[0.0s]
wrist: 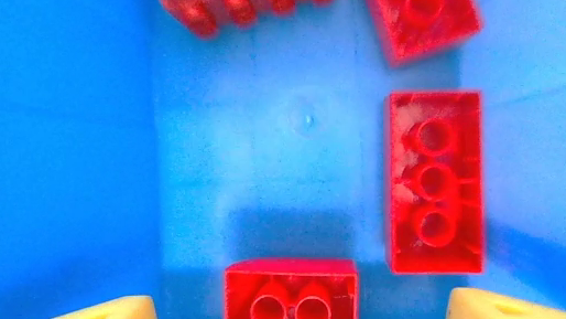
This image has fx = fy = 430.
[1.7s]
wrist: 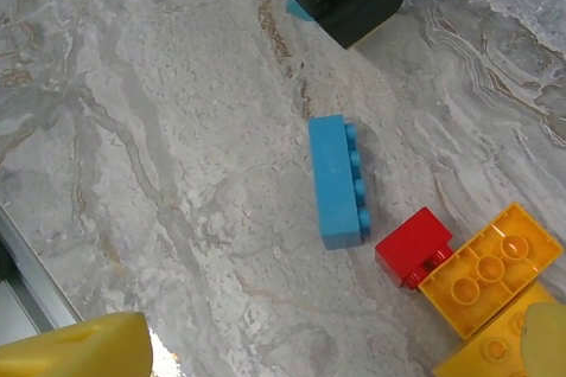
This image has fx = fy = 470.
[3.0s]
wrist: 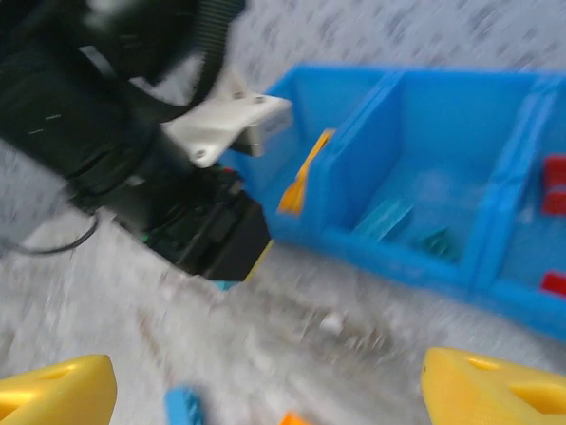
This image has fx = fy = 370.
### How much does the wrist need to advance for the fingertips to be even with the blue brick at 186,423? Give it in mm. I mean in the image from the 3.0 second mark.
~135 millimeters

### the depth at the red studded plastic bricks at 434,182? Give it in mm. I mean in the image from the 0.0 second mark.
~157 millimeters

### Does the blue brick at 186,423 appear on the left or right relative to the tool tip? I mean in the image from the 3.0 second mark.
Left

